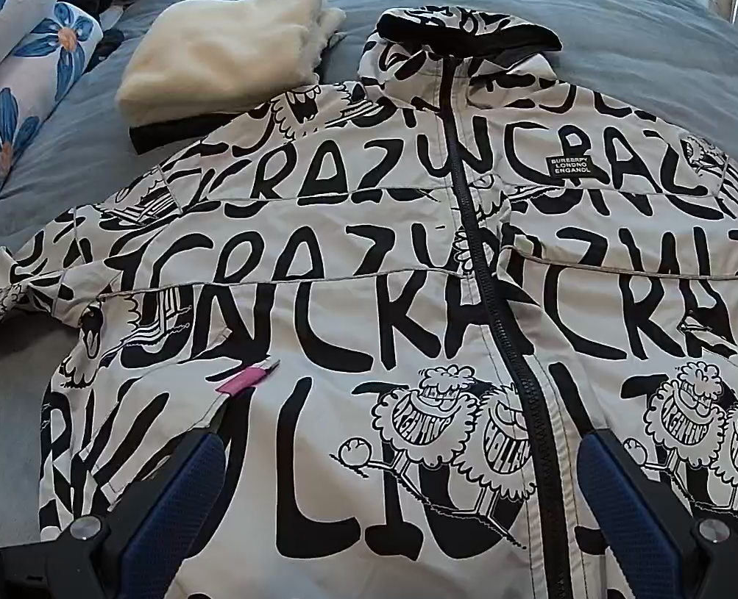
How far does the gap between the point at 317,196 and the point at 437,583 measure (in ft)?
1.109

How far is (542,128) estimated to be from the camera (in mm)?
440

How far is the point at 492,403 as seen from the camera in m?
0.233

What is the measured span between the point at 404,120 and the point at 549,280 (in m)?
0.257

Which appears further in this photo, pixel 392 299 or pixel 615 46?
pixel 615 46

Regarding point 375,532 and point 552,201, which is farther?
point 552,201

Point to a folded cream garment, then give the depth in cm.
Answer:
[224,46], 50.7 cm

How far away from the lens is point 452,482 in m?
0.208

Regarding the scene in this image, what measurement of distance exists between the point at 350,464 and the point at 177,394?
117mm

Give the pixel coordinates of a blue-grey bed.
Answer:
(656, 31)

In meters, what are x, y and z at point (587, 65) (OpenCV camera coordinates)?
(0.302, -0.335, 0.522)

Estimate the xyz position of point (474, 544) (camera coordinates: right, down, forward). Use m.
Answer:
(0.048, 0.115, 0.186)

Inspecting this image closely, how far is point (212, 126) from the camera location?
521 millimetres

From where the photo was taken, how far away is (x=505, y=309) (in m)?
0.303

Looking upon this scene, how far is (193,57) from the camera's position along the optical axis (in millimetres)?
501

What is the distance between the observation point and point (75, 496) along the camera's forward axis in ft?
0.728

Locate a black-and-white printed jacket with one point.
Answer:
(399, 281)

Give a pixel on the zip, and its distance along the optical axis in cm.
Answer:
(516,369), 25.5 cm

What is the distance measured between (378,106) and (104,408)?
1.348ft

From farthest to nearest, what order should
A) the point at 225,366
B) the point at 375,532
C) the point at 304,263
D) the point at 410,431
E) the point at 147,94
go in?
1. the point at 147,94
2. the point at 304,263
3. the point at 225,366
4. the point at 410,431
5. the point at 375,532

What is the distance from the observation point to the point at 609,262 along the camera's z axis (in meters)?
0.315
